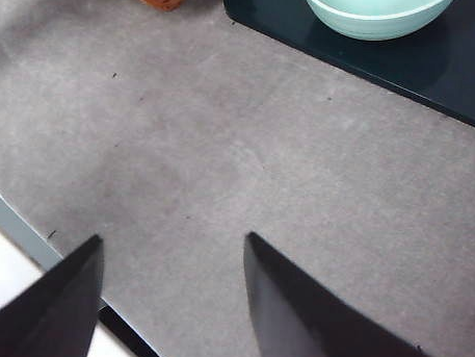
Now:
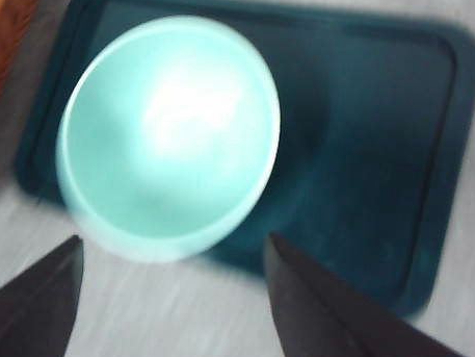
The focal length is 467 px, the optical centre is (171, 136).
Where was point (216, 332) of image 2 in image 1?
[356, 121]
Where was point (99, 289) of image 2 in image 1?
[268, 82]
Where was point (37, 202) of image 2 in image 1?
[231, 24]
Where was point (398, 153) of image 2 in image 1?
out of view
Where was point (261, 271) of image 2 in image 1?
[407, 86]
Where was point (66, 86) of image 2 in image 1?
out of view
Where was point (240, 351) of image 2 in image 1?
[373, 135]
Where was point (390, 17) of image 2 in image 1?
out of view
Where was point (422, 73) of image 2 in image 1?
out of view
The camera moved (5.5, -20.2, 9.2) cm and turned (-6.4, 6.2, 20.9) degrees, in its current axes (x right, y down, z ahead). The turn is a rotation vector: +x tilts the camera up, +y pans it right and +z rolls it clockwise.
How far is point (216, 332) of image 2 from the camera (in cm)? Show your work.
In image 1: (356, 121)
Lens distortion: small
With the camera's turn undone = (356, 121) rotated by (6.4, -6.2, -20.9) degrees = (277, 16)
Parallax in y = 16 − 332 = -316 px
Pixels from centre = 16 − 136 = -120 px
Depth = (focal length × move down − pixels from centre × move ahead) ÷ parallax = (467 × (-20.2) − (-120) × 9.2) ÷ (-316) = (-9433.4 − (-1104)) ÷ (-316) = -8329.4 ÷ (-316) = 26.4 cm
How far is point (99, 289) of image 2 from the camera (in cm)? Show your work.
In image 1: (268, 82)
Lens distortion: small
With the camera's turn undone = (268, 82) rotated by (6.4, -6.2, -20.9) degrees = (184, 8)
Parallax in y = 8 − 289 = -281 px
Pixels from centre = 8 − 136 = -128 px
Depth = (focal length × move down − pixels from centre × move ahead) ÷ parallax = (467 × (-20.2) − (-128) × 9.2) ÷ (-281) = (-9433.4 − (-1177.6)) ÷ (-281) = -8255.8 ÷ (-281) = 29.4 cm
